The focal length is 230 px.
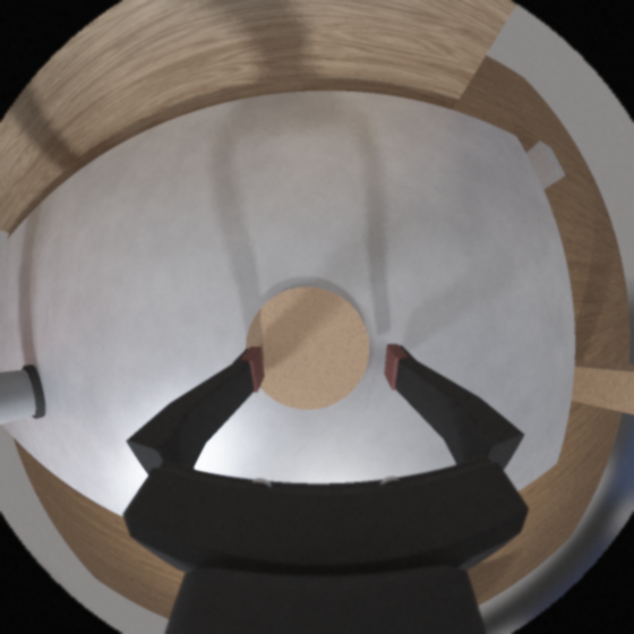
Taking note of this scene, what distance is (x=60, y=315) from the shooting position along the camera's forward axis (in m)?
0.166

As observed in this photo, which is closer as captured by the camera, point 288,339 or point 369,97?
point 288,339

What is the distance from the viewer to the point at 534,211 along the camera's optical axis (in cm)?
18.4

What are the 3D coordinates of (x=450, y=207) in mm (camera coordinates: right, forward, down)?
(128, 180, -105)

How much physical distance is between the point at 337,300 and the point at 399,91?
0.529 metres

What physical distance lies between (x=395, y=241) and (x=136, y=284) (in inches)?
9.35

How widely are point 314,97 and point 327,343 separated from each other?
0.281 meters

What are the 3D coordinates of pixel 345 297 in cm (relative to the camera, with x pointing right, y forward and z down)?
(2.2, 17.2, -1.5)

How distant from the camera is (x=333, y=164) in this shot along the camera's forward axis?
0.180 meters

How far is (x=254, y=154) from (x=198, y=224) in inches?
3.45

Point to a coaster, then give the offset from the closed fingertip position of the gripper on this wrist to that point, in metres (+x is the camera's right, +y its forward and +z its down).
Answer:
[309,348], offset (-0.010, 0.011, -0.008)

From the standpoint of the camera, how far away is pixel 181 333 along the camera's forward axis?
0.168m

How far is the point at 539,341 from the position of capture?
0.174m

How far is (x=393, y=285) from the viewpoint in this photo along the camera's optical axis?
17.4 centimetres

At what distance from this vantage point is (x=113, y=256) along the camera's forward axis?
0.562ft

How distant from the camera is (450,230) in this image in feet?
0.584
